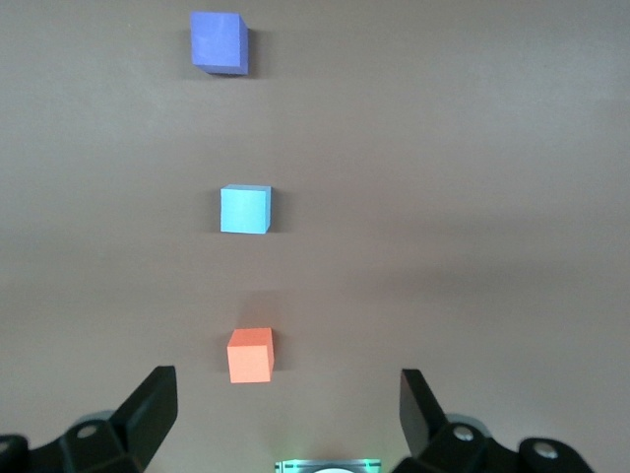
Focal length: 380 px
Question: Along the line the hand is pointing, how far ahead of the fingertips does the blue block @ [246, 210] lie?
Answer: 36.4 centimeters

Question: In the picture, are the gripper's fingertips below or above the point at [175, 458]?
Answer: above

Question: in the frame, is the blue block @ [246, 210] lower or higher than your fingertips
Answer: higher

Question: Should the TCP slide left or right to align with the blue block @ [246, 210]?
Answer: left

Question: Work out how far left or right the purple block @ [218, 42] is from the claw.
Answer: left 10.9 centimeters

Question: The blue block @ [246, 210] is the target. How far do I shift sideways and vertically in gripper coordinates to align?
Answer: left 8.2 centimeters / up 5.6 centimeters

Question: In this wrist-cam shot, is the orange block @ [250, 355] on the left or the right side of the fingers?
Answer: left

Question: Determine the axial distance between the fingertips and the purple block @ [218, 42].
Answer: 33.8 centimeters

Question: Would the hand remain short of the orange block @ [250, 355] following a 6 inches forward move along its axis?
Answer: yes

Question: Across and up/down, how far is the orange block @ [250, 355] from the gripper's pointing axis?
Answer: left 8.7 centimeters / down 16.5 centimeters

